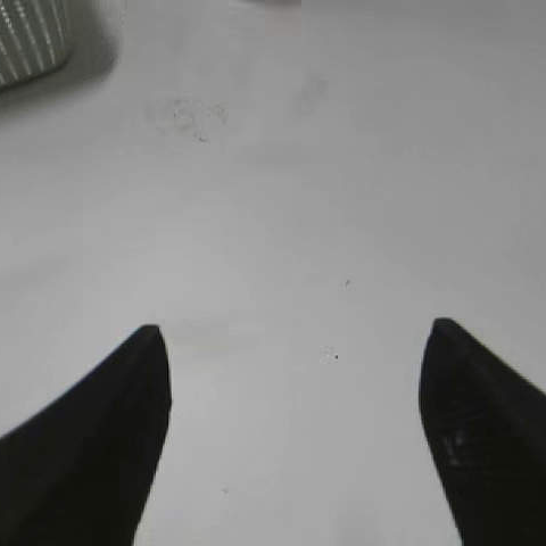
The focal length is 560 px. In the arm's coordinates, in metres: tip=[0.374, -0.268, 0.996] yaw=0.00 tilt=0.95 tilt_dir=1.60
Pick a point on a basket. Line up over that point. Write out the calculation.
Basket: pixel (0, 47)
Going straight down, the gripper lands at: (308, 493)
Gap right in the image: about -0.214 m
Gap up in the image: about 0.294 m
Image right, in the arm's axes = (cos(yaw), sin(yaw)) = (cos(0.00), sin(0.00)) = (1.000, 0.000)
Image up, in the arm's axes = (-sin(yaw), cos(yaw)) = (0.000, 1.000)
Move = gap right * image right + gap up * image up = -0.214 * (1.000, 0.000) + 0.294 * (0.000, 1.000) = (-0.214, 0.294) m
Goal = tip + move = (0.374, -0.268) + (-0.214, 0.294) = (0.160, 0.026) m
Length of the move = sqrt((-0.214)^2 + 0.294^2) = 0.364 m
Already lined up (within 0.02 m)? 0.364 >= 0.02, so no
